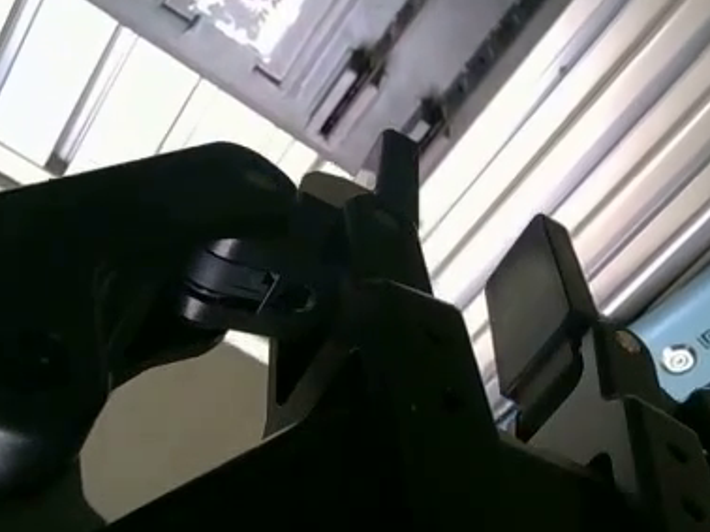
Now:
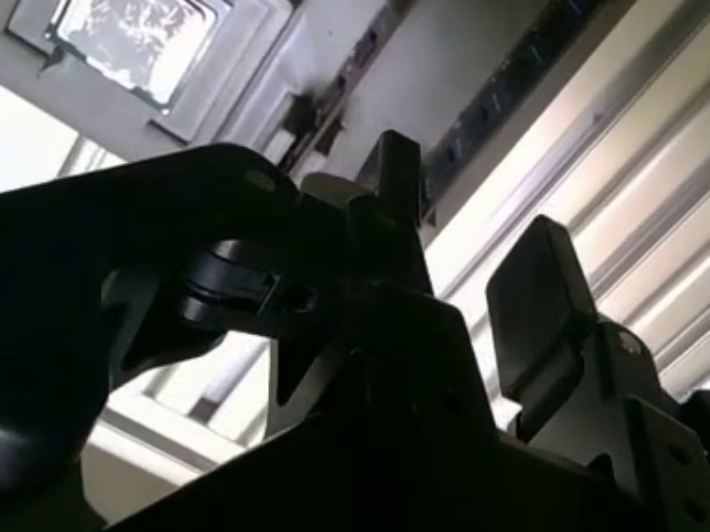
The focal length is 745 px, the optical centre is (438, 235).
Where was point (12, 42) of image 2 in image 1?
[166, 12]
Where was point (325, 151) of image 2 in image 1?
[377, 84]
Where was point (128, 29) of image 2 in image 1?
[247, 2]
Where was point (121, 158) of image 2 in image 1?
[229, 95]
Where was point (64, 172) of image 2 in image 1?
[186, 106]
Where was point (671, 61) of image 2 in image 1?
[610, 26]
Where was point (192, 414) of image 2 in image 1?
hidden
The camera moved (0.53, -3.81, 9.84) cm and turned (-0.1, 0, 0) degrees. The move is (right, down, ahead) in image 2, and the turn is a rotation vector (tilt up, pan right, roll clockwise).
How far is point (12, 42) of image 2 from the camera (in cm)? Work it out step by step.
In image 1: (166, 12)
Lens distortion: small
Without the rotation = (166, 12) rotated by (0.1, 0, 0) degrees = (166, 11)
Shift in x = 166 - 12 = 154 px
Pixels from centre = 166 - 438 = -272 px
Depth = (focal length * move right - pixels from centre * move ahead) / shift = (745 * 0.53 - (-272) * 9.84) / 154 = (394.85 - (-2676.48)) / 154 = 3071.33 / 154 = 19.9 cm
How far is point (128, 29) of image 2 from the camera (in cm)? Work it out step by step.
In image 1: (247, 2)
Lens distortion: small
Without the rotation = (247, 2) rotated by (0.1, 0, 0) degrees = (247, 1)
Shift in x = 247 - 128 = 119 px
Pixels from centre = 247 - 438 = -191 px
Depth = (focal length * move right - pixels from centre * move ahead) / shift = (745 * 0.53 - (-191) * 9.84) / 119 = (394.85 - (-1879.44)) / 119 = 2274.29 / 119 = 19.1 cm
